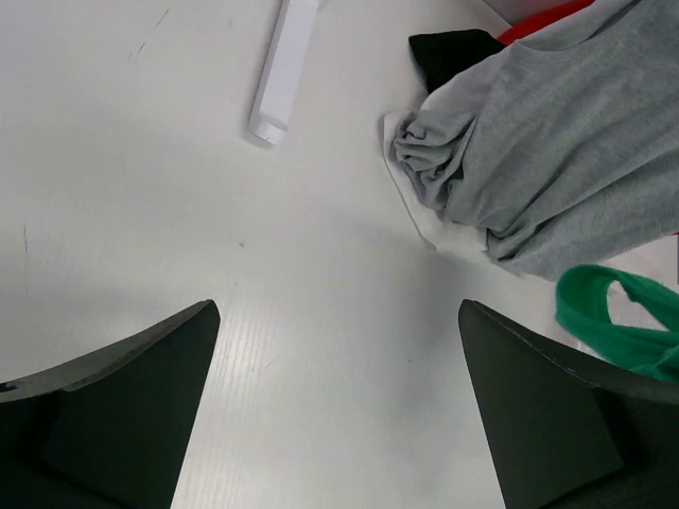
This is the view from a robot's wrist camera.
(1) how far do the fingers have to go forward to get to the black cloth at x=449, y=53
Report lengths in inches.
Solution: roughly 16.2 in
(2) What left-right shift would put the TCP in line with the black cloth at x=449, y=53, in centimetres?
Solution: right 12.6 cm
